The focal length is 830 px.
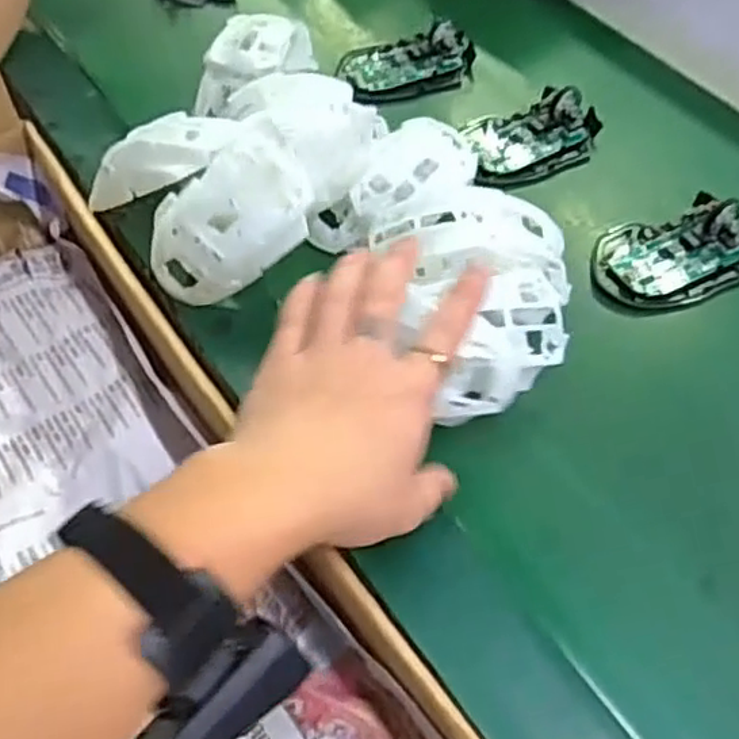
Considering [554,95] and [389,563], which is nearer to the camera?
[389,563]

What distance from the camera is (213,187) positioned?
1.531ft

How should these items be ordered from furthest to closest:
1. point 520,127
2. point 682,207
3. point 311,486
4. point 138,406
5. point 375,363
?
point 520,127 > point 682,207 > point 138,406 > point 375,363 > point 311,486

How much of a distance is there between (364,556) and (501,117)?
367mm

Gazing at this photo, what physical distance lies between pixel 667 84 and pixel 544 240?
0.888 feet

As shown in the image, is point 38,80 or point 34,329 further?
point 38,80

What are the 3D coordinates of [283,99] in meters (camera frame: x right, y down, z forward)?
(-0.057, -0.179, 0.563)

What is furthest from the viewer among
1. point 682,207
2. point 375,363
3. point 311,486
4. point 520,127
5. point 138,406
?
point 520,127

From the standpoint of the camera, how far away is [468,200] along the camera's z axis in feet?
1.60

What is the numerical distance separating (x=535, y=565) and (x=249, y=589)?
0.17 metres

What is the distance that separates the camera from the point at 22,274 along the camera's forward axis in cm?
55.6

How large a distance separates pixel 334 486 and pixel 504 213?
0.727 ft

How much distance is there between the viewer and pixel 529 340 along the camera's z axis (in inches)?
18.01

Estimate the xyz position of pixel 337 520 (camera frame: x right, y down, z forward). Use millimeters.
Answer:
(-13, 62, 341)

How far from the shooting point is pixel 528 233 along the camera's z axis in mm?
489

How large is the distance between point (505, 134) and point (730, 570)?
348 mm

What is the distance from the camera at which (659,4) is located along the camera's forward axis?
73.4cm

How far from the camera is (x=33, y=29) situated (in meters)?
0.68

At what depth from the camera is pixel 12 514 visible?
1.499 ft

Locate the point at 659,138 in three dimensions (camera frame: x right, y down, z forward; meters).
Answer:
(0.214, -0.169, 0.612)

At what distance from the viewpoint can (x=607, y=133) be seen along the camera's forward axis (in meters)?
0.62

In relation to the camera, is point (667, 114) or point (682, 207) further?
point (667, 114)

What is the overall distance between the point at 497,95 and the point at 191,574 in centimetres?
48.6
